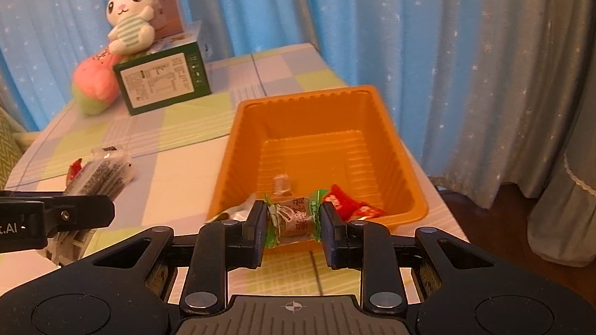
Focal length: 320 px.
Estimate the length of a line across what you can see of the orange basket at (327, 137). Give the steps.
Actual span ~ 22.3 cm
Edge pixels: (226, 148), (409, 159)
Span in pixels = sqrt((409 - 226)**2 + (159 - 148)**2) = 183 px
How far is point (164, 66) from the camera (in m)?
0.631
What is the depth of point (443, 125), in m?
1.108
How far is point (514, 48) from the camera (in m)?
0.810
